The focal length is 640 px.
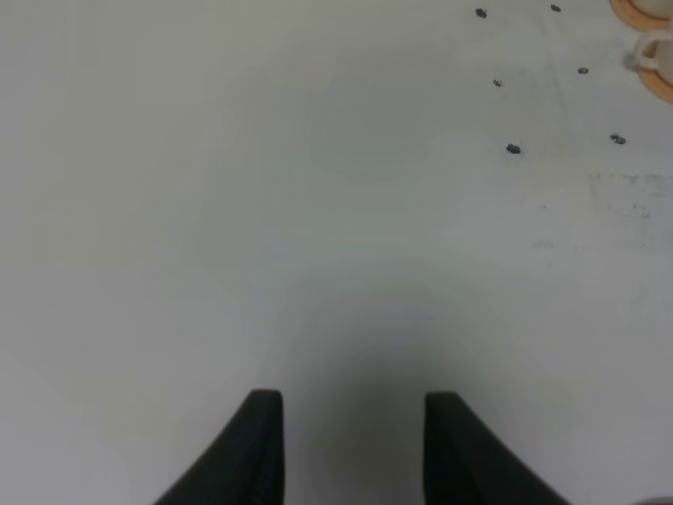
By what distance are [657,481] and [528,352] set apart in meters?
0.084

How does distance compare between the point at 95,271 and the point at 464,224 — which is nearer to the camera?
the point at 95,271

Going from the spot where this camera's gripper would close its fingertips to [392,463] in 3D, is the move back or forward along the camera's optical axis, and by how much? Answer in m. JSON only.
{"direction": "forward", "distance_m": 0.185}

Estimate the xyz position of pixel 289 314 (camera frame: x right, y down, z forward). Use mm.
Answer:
(-29, 31, 345)

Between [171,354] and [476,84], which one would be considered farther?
[476,84]

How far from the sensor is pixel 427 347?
341 mm

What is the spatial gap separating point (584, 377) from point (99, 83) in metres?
0.349

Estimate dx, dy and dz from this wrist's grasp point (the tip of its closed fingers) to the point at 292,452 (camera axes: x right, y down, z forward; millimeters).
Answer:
(-27, 64, 185)

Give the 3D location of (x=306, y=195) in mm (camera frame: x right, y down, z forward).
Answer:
(-22, -37, 387)

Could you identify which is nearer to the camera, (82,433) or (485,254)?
(82,433)

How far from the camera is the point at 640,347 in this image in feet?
1.139

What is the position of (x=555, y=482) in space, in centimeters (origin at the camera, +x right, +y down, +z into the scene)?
(10.3, 10.9, 31.0)

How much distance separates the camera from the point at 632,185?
1.320 feet

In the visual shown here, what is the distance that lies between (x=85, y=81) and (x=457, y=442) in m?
0.400

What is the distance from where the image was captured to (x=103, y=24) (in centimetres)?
45.6

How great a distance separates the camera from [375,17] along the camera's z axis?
47.6cm

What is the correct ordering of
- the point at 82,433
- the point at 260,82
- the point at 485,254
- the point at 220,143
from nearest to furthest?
the point at 82,433
the point at 485,254
the point at 220,143
the point at 260,82

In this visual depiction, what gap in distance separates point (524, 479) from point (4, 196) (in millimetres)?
368

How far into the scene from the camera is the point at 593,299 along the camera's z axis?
14.20 inches

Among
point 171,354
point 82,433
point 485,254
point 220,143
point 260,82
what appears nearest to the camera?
point 82,433

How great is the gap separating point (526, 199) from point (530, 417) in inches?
5.39

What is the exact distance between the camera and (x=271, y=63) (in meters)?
0.444

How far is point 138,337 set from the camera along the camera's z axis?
0.334 metres

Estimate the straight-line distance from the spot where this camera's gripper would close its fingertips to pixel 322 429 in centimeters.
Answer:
19.9

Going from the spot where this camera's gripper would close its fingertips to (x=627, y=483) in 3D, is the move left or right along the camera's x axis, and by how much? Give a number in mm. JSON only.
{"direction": "right", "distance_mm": 134}

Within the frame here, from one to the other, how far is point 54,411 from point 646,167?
14.61 inches

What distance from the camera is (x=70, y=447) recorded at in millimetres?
303
